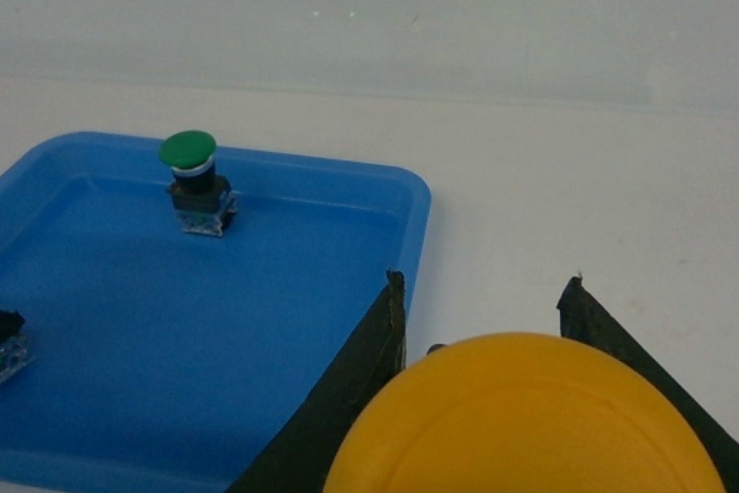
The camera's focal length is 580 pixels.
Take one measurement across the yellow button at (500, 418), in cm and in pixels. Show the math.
Actual size ≈ 3.9 cm
Endpoints: (357, 418), (683, 418)
Size in pixels = 683 - 357 = 326 px
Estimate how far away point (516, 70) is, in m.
0.60
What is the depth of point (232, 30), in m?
0.60
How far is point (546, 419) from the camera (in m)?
0.06
